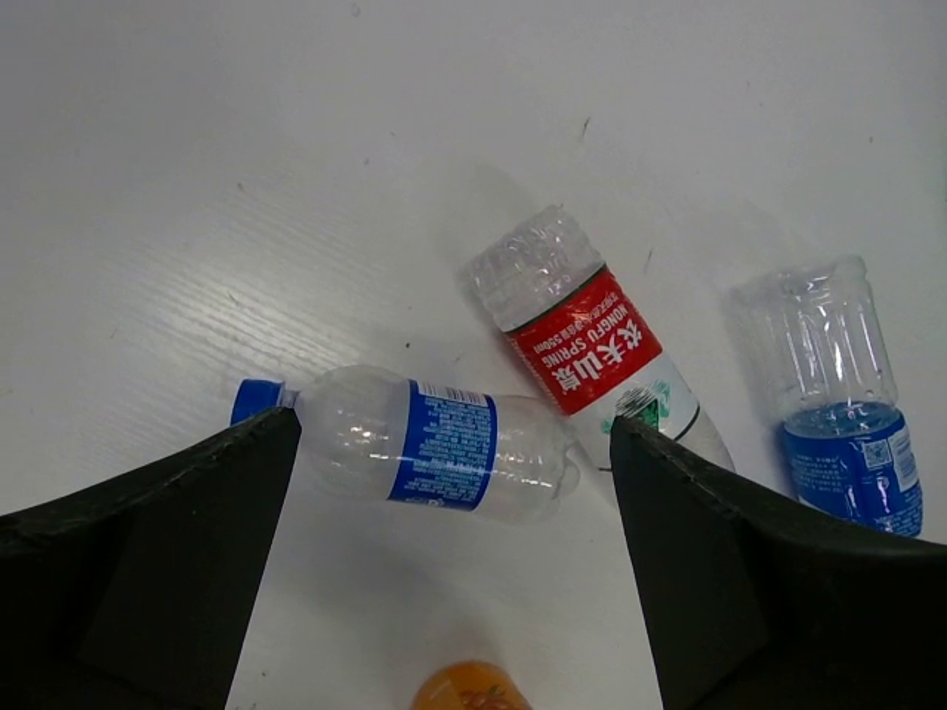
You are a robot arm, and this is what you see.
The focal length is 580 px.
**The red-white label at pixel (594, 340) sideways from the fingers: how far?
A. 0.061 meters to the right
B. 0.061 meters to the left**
A.

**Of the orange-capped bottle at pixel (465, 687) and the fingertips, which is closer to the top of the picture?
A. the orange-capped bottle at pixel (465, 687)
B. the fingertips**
B.

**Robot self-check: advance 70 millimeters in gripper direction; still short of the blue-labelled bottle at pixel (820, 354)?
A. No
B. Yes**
B.

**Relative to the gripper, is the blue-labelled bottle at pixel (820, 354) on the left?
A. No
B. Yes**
A.

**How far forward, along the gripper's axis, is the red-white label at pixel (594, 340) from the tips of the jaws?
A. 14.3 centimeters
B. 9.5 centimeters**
B.

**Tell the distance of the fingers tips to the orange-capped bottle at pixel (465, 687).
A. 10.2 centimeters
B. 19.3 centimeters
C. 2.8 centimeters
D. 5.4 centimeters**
B.

